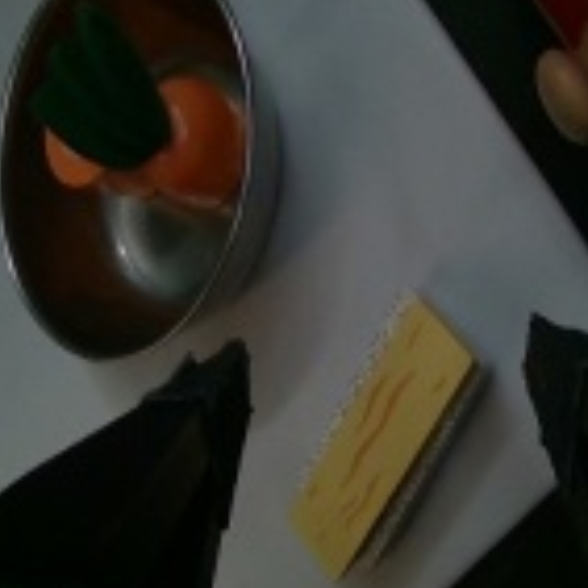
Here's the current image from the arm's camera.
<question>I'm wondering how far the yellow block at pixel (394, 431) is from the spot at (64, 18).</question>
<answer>18.6 cm.</answer>
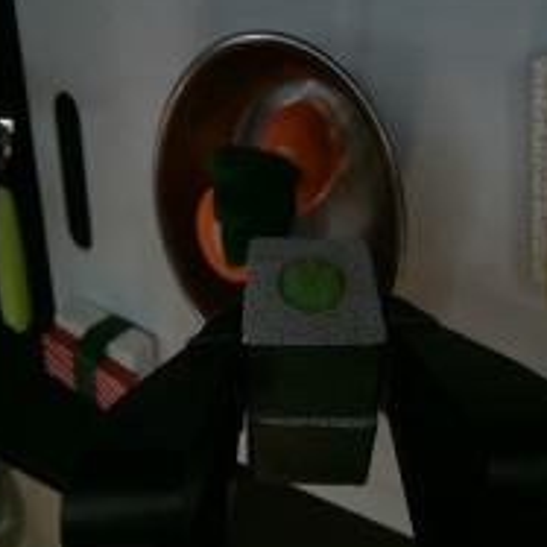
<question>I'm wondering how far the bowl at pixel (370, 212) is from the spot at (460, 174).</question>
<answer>4.6 cm.</answer>
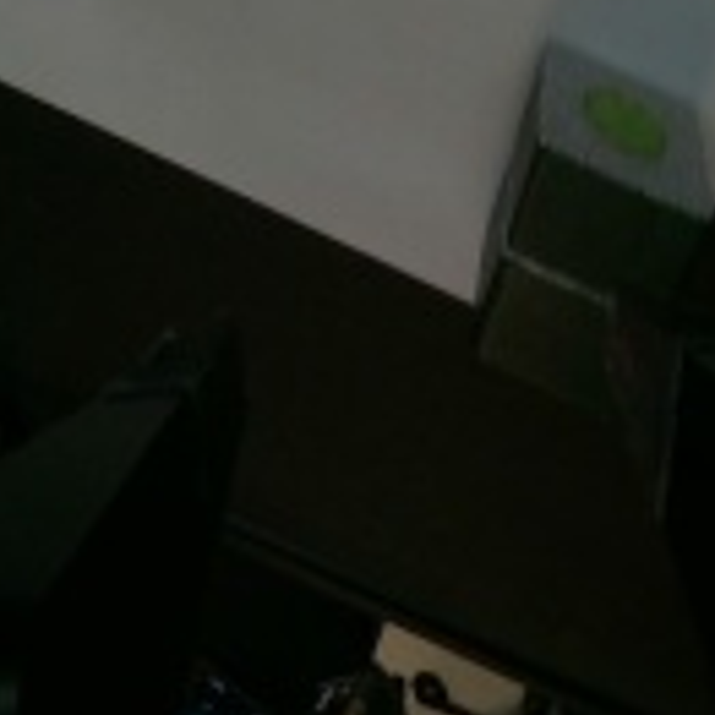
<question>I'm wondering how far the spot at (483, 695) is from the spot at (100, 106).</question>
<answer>104.4 cm.</answer>
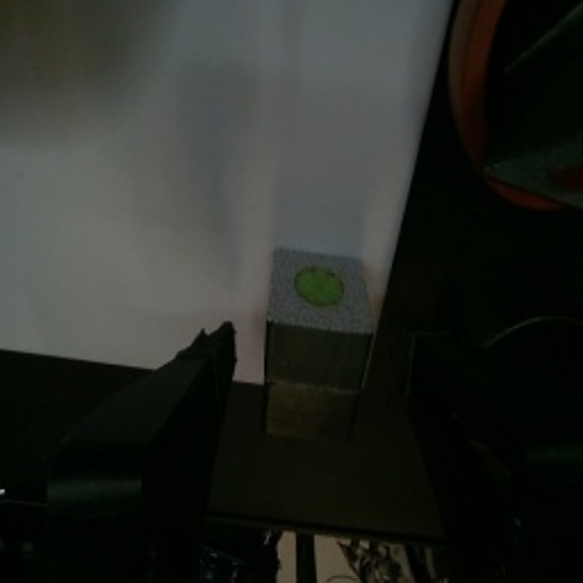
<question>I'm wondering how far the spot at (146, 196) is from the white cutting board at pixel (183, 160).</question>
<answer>2.1 cm.</answer>
